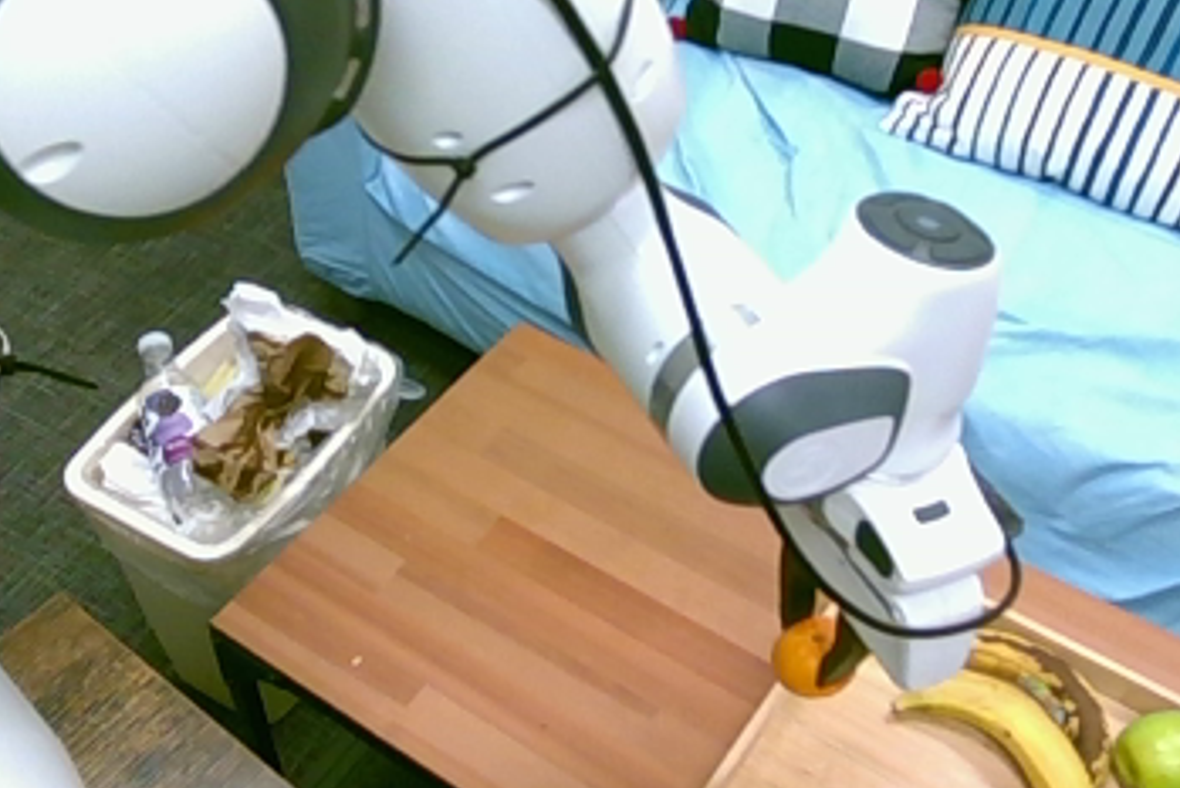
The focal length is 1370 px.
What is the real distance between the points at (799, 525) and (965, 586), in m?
0.129
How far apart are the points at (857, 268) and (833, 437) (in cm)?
8.3
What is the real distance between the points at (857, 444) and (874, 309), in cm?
6.5
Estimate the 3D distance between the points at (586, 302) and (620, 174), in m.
0.252
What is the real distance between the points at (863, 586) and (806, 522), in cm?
6.2
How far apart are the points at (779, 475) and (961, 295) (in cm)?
12.2
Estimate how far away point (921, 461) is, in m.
0.723
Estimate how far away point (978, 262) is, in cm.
65.3
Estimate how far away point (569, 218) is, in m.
0.484
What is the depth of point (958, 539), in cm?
72.4
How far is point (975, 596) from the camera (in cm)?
74.0
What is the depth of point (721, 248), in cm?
71.0
